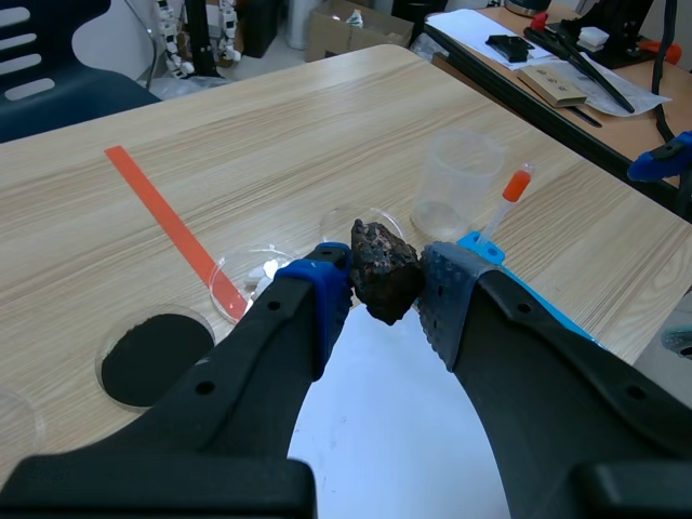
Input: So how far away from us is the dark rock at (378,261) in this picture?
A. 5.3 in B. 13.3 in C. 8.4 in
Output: A.
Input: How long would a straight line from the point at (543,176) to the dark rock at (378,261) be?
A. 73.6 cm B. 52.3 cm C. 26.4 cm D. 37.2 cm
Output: B.
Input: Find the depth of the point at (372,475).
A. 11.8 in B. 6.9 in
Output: A.
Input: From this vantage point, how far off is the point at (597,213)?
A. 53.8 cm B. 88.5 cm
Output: A.
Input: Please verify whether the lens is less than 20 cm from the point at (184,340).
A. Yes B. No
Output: B.
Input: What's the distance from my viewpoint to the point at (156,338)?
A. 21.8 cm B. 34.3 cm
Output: B.
